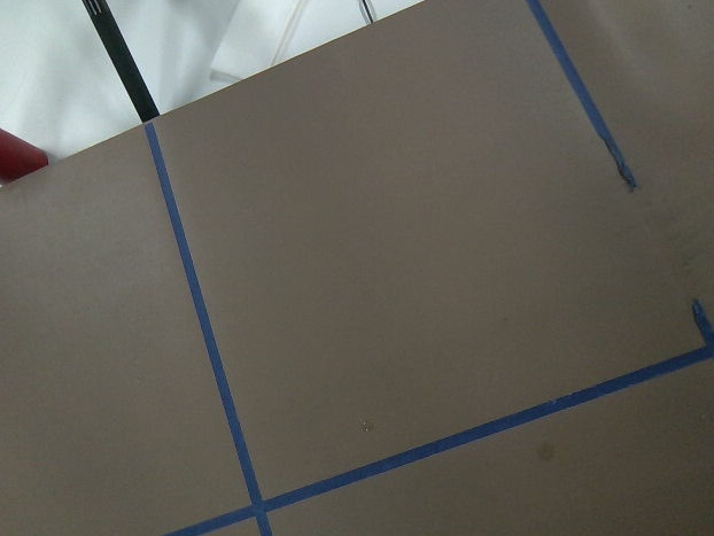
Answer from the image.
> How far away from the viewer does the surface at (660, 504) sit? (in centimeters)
41 centimeters
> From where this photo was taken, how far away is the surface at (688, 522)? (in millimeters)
406 millimeters
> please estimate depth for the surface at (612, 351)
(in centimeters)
44 centimeters
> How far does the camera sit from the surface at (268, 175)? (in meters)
0.53 meters
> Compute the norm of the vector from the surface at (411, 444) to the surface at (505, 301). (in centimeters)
15 centimeters
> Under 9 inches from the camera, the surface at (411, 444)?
no
